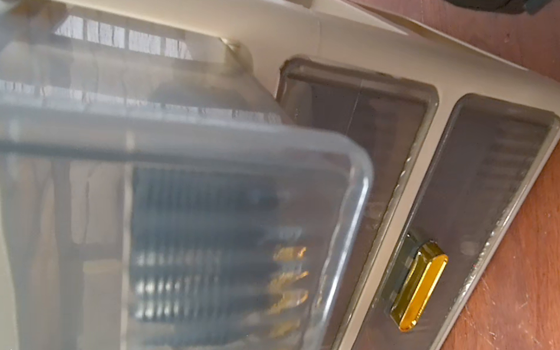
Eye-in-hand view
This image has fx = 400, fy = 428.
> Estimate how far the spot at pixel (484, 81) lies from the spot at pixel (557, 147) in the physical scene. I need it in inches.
Approx. 2.7 in
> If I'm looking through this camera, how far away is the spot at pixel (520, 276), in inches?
Approx. 7.7 in
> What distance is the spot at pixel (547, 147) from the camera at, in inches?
Approx. 6.9 in
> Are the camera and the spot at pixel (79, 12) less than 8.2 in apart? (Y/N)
Y
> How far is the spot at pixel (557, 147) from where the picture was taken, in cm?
Approx. 18.3 cm
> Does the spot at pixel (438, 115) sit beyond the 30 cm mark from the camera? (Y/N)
N
